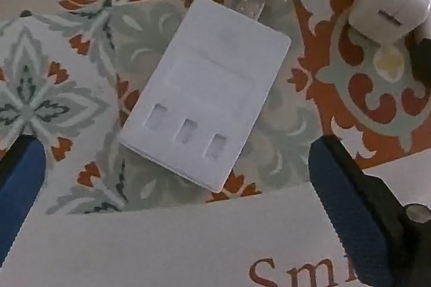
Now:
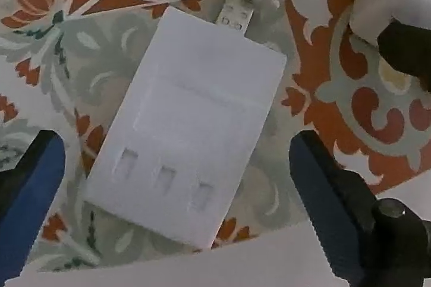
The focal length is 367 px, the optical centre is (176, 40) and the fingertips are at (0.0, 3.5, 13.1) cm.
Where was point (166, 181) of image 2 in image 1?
[188, 131]
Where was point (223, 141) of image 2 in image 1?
[235, 104]
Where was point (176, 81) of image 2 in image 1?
[199, 56]
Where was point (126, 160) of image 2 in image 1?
[156, 115]
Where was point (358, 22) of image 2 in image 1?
[355, 17]
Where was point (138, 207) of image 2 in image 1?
[164, 152]
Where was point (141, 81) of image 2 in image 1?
[171, 56]
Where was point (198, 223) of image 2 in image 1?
[211, 168]
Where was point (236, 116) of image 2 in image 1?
[246, 85]
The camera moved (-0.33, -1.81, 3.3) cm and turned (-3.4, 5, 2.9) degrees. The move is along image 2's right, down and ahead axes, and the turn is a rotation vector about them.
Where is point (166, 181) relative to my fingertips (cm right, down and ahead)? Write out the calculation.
Same point in image 1: (188, 131)
Lens distortion: small
Corrected for the turn = (188, 131) rotated by (3.4, -5, -2.9) degrees = (160, 108)
Disparity in y = 108 − 181 = -73 px
Pixels from centre = 108 − 40 = 68 px
Depth = (focal length × move down − pixels from centre × move ahead) / disparity = (367 × (-1.81) − 68 × 3.3) / (-73) = (-664.27 − 224.4) / (-73) = -888.67 / (-73) = 12.2 cm
Right of the camera ≈ -0.3 cm
Down from the camera ≈ 5.0 cm
Offset = (right, down, depth) − fingertips = (-0.3, 5.0, 12.2) − (0.0, 3.5, 13.1) = (-0.3, 1.5, -0.9) cm
Would the fingertips close on that exact spot? maybe
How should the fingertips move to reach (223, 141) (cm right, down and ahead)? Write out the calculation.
Same point in image 1: (235, 104)
Lens distortion: small
Corrected for the turn = (235, 104) rotated by (3.4, -5, -2.9) degrees = (205, 79)
Disparity in y = 79 − 141 = -62 px
Pixels from centre = 79 − 40 = 39 px
Depth = (focal length × move down − pixels from centre × move ahead) / disparity = (367 × (-1.81) − 39 × 3.3) / (-62) = (-664.27 − 128.7) / (-62) = -792.97 / (-62) = 12.8 cm
Right of the camera = (x − centre x) × depth / focal length = (223 − 176) × 12.8 / 367 = 1.6 cm
Down from the camera = (y − centre y) × depth / focal length = (141 − 40) × 12.8 / 367 = 3.5 cm
Offset = (right, down, depth) − fingertips = (1.6, 3.5, 12.8) − (0.0, 3.5, 13.1) = (1.6, 0.0, -0.3) cm
Would the fingertips close on that exact spot? yes
